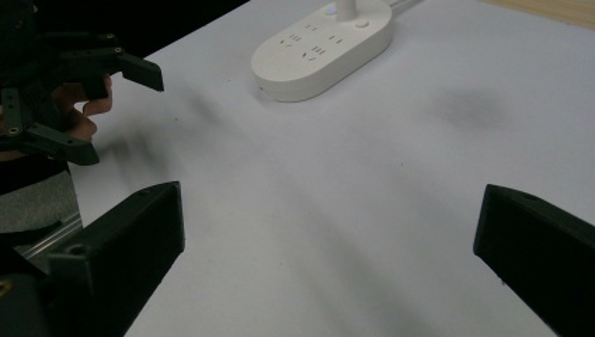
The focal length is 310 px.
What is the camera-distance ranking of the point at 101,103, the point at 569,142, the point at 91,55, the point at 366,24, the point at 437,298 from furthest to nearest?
the point at 366,24, the point at 101,103, the point at 91,55, the point at 569,142, the point at 437,298

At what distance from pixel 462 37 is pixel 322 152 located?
0.211 m

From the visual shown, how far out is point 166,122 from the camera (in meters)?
0.365

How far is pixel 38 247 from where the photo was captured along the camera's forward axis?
1.180m

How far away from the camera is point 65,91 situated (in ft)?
0.961

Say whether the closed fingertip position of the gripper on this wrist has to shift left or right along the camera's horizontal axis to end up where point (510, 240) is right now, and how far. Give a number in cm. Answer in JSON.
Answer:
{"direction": "right", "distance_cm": 4.7}

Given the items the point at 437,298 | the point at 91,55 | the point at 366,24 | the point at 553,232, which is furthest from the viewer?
the point at 366,24

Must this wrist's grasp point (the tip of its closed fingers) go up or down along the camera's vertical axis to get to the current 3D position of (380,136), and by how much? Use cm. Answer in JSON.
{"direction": "up", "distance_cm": 3.5}

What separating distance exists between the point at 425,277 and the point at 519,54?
0.811 ft

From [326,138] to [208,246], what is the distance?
142 mm

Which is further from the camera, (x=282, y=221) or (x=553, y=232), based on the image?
(x=282, y=221)

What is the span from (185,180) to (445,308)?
243 mm

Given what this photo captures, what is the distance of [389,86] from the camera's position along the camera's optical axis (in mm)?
313

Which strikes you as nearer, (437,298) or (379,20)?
(437,298)

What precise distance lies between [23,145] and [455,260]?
302 millimetres

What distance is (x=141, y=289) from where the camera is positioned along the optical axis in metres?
0.073

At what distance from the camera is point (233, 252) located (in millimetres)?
242

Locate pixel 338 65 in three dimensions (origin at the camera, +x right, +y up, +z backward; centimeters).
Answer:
(4.4, 10.8, -32.0)

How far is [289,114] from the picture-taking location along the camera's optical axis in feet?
1.060

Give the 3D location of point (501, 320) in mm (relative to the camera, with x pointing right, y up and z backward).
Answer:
(117, -88, -174)

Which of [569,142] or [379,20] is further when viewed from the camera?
[379,20]

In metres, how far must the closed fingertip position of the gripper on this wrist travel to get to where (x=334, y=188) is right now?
0.144

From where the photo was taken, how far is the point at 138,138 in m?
0.360

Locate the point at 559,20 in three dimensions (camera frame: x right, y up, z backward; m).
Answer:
(0.270, 0.152, -0.312)

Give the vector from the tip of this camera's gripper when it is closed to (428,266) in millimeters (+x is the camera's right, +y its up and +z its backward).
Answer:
(78, -58, -89)

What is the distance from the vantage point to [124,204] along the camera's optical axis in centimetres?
7.9
